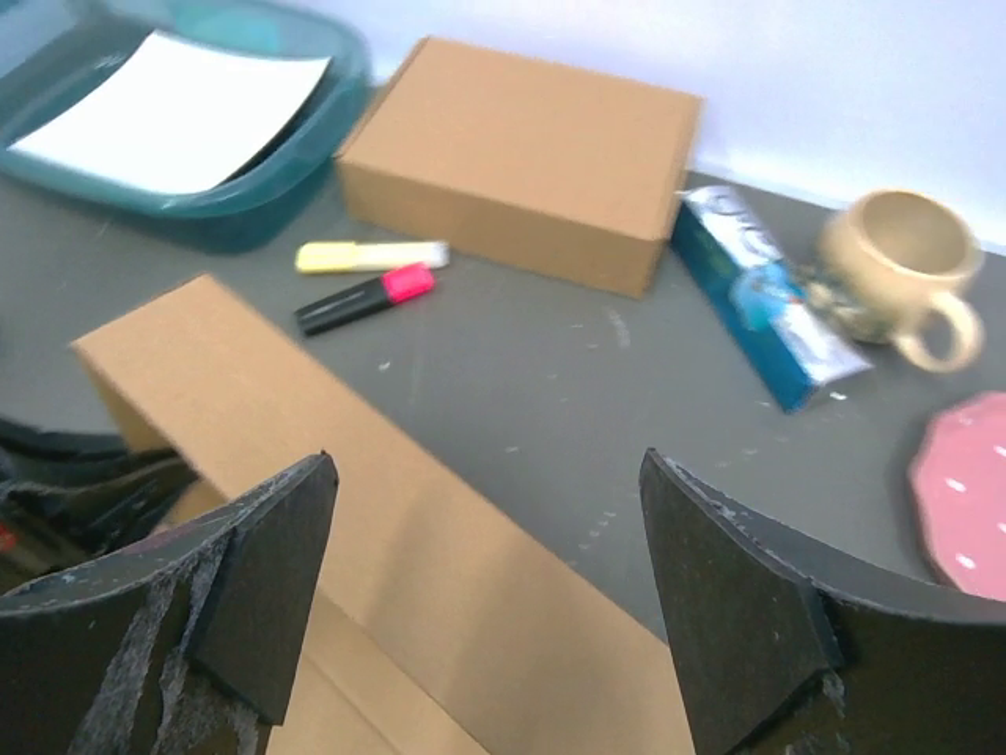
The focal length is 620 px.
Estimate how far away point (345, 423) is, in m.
0.228
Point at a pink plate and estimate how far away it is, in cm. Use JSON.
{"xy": [959, 467], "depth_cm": 41.0}
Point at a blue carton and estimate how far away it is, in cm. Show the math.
Position in the image: (734, 260)
Edge pixels: (723, 322), (789, 271)
Size in pixels = √((789 - 723)² + (322 - 271)²) = 83 px
Real size ≈ 5.9 cm
Distance = focal length · real size / size in pixels = 620 · 5.9 / 83 = 44.1 cm
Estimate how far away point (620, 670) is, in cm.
19.2
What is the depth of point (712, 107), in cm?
54.7
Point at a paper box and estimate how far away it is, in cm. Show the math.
Position in the image: (543, 165)
Edge pixels: (362, 121), (676, 199)
Size in pixels = √((676 - 362)² + (199 - 121)²) = 324 px
Real size ≈ 26.0 cm
Distance = focal length · real size / size in pixels = 620 · 26.0 / 324 = 49.8 cm
